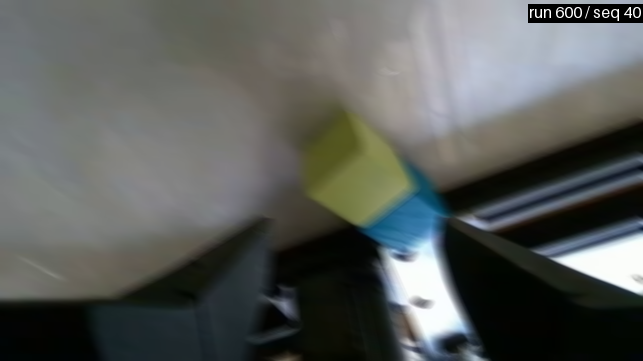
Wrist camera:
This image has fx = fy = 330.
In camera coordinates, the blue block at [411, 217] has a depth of 5.5 inches.
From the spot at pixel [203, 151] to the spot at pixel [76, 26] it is 2.3 inches.
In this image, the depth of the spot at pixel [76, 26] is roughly 4.2 inches.
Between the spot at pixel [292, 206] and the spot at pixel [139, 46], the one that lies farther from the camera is the spot at pixel [292, 206].
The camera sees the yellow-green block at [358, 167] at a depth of 4.6 inches.
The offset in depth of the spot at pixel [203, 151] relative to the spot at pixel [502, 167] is -0.9 inches.
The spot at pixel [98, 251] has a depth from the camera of 6.7 inches.
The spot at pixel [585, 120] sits 6.0 inches from the camera.
